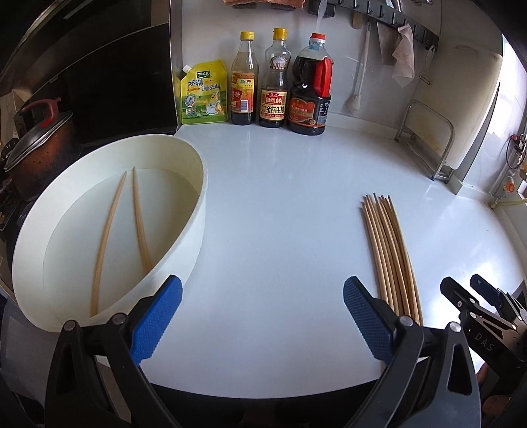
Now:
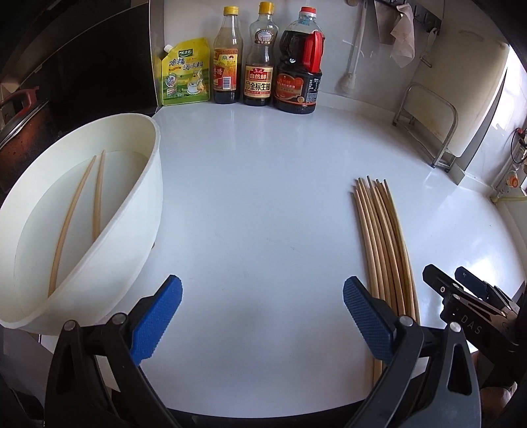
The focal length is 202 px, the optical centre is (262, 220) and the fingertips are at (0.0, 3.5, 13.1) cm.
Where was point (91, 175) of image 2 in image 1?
[125, 190]
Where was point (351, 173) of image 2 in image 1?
[359, 191]
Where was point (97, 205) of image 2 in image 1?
[139, 219]
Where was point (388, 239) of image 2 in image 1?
[393, 248]
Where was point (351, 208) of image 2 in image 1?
[361, 223]
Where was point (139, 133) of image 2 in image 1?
[173, 154]
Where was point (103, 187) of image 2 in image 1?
[141, 202]
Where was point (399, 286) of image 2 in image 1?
[404, 291]
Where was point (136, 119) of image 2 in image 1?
[170, 140]
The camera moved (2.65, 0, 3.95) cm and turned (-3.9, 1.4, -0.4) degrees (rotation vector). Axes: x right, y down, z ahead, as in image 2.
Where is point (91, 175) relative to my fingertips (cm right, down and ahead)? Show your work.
In image 1: (125, 190)
Lens distortion: too large to triangulate
Depth ≈ 19.7 cm
Right of the camera ≈ -23.5 cm
Down from the camera ≈ -6.2 cm
Offset = (right, down, depth) - fingertips = (-23.5, -6.2, 19.7) - (0.0, 3.5, 13.1) = (-23.5, -9.7, 6.6) cm
Between the fingers? no
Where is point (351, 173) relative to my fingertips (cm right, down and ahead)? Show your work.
In image 1: (359, 191)
Lens distortion: small
With the camera's turn undone = (359, 191) rotated by (3.9, -1.4, 0.4) degrees = (354, 178)
Parallax in y = 178 - 173 = 5 px, too small to triangulate
Depth ≈ 27.5 cm
Right of the camera ≈ 13.2 cm
Down from the camera ≈ -7.0 cm
Offset = (right, down, depth) - fingertips = (13.2, -7.0, 27.5) - (0.0, 3.5, 13.1) = (13.2, -10.5, 14.4) cm
Between the fingers? no
